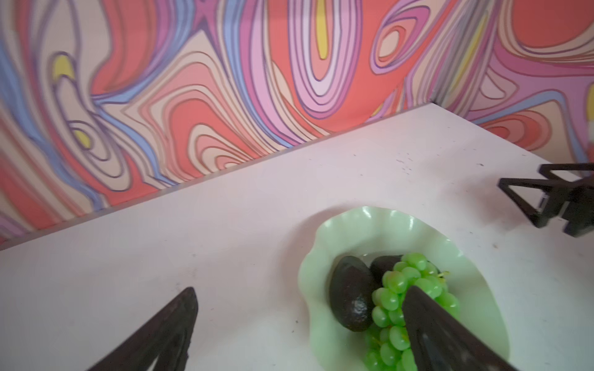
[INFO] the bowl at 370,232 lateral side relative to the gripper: Right
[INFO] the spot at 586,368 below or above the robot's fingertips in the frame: Below
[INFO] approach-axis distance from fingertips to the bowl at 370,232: 19.8 cm
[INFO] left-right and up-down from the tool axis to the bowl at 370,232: Right: 11.8 cm; down: 12.5 cm
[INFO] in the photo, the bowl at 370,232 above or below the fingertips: Above
